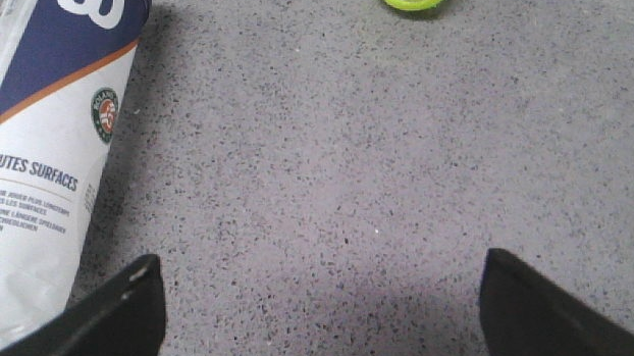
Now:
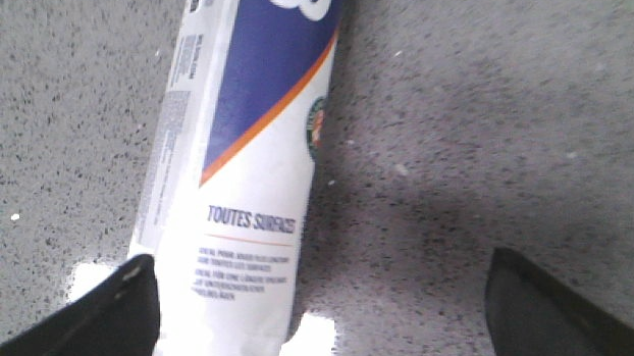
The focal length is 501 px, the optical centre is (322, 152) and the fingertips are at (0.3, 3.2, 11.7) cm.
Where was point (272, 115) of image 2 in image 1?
[56, 87]
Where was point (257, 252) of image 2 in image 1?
[31, 194]
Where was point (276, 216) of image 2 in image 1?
[55, 169]
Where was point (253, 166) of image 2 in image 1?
[33, 123]
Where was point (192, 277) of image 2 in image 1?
out of view
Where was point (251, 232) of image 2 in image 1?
[26, 176]
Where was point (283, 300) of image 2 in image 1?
[62, 249]
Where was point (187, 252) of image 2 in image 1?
out of view
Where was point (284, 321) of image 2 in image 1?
[64, 273]
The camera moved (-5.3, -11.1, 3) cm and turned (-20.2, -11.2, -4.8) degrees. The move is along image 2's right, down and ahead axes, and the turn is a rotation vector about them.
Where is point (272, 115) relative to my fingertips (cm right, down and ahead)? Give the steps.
In image 1: (56, 87)
Lens distortion: small
Corrected for the turn = (56, 87) rotated by (20.2, 11.2, 4.8) degrees = (162, -116)
Shift in y = -116 - 115 = -231 px
Pixels from centre = -116 - 152 = -268 px
Depth = (focal length · move down - pixels from centre · move ahead) / shift = (501 · (-11.1) - (-268) · 3) / (-231) = (-5561.1 - (-804)) / (-231) = -4757.1 / (-231) = 20.6 cm
Right of the camera = (x - centre x) · depth / focal length = (272 - 322) · 20.6 / 501 = -2.1 cm
Down from the camera = (y - centre y) · depth / focal length = (115 - 152) · 20.6 / 501 = -1.5 cm
From the fingertips = (right, down, depth) - fingertips = (-2.1, -1.5, 20.6) - (0.3, 3.2, 11.7) = (-2.4, -4.7, 8.9) cm
Between the fingers? no
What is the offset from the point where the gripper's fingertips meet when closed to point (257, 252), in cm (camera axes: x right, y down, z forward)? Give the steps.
In image 1: (31, 194)
Lens distortion: small
Corrected for the turn = (31, 194) rotated by (20.2, 11.2, 4.8) degrees = (147, -2)
Shift in y = -2 - 252 = -254 px
Pixels from centre = -2 - 152 = -154 px
Depth = (focal length · move down - pixels from centre · move ahead) / shift = (501 · (-11.1) - (-154) · 3) / (-254) = (-5561.1 - (-462)) / (-254) = -5099.1 / (-254) = 20.1 cm
Right of the camera = (x - centre x) · depth / focal length = (257 - 322) · 20.1 / 501 = -2.6 cm
Down from the camera = (y - centre y) · depth / focal length = (252 - 152) · 20.1 / 501 = 4.0 cm
From the fingertips = (right, down, depth) - fingertips = (-2.6, 4.0, 20.1) - (0.3, 3.2, 11.7) = (-2.9, 0.8, 8.4) cm
Between the fingers? no
